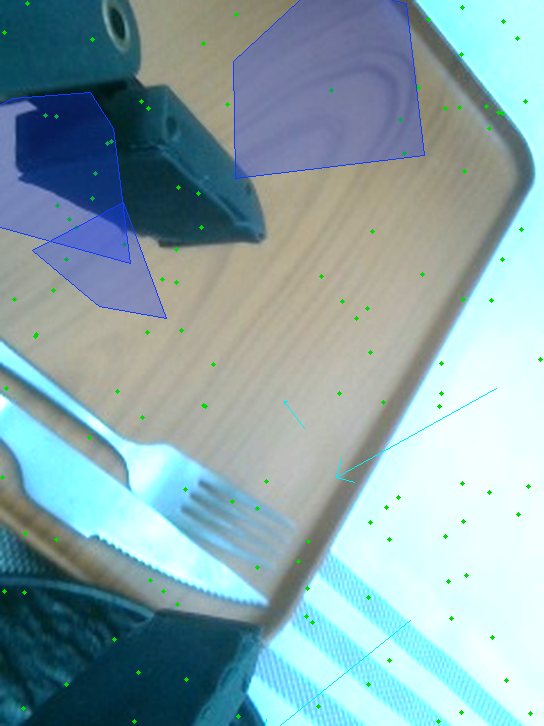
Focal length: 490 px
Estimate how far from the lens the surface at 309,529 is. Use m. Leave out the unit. 0.203
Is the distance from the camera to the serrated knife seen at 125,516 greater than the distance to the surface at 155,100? Yes.
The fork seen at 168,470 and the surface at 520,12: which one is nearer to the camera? fork seen at 168,470
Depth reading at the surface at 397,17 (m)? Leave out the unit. 0.330
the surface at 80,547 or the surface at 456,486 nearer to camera surface at 80,547
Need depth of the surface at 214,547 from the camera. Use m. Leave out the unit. 0.183
